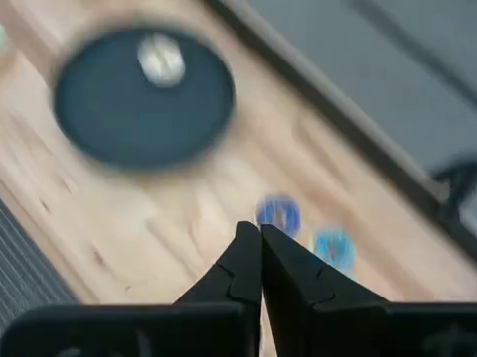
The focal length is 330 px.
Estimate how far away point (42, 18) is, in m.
0.398
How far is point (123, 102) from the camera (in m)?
0.367
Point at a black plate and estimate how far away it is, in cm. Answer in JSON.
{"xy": [142, 125], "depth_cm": 36.1}
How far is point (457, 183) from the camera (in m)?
0.374
